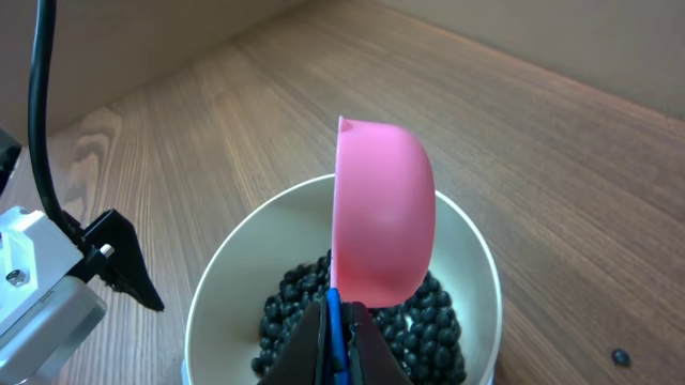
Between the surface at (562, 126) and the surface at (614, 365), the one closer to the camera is the surface at (614, 365).
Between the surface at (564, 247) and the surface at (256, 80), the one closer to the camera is the surface at (564, 247).
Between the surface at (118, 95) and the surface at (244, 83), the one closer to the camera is the surface at (244, 83).
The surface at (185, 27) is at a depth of seven hundred thirty-three millimetres.
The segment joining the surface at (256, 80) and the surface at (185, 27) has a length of two hundred seventy millimetres.
